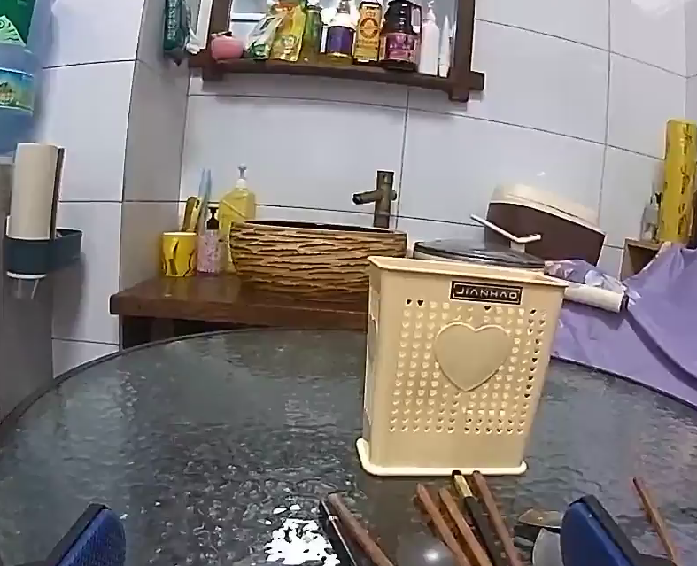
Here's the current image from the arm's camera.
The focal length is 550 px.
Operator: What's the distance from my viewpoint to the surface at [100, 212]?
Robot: 1.040 m
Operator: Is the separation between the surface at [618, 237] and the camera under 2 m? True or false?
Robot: True
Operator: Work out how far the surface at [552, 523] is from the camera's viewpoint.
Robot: 0.317 m
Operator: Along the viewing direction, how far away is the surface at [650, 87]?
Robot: 1.429 m
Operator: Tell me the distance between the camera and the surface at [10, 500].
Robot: 0.287 m
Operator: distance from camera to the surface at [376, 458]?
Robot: 0.391 m
